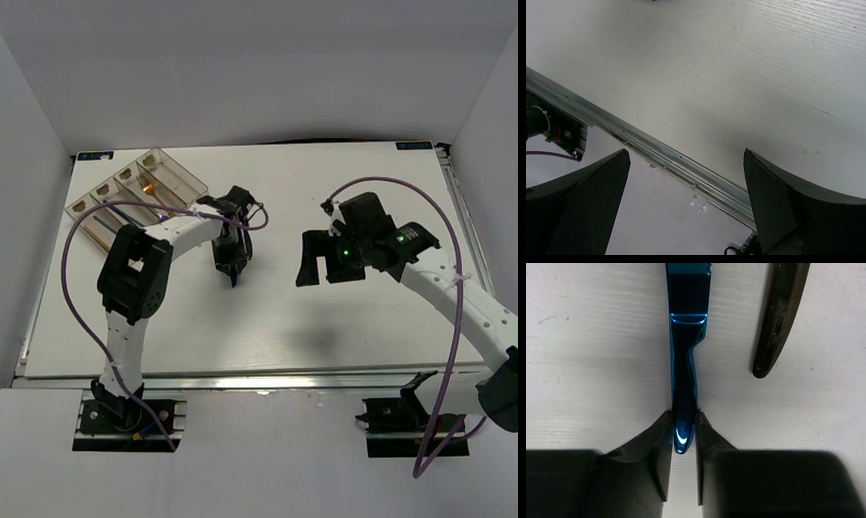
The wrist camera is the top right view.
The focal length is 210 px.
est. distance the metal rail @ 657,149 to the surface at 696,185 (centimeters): 9.9
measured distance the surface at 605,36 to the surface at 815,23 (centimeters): 31.1
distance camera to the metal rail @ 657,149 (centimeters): 39.5
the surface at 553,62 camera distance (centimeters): 43.1
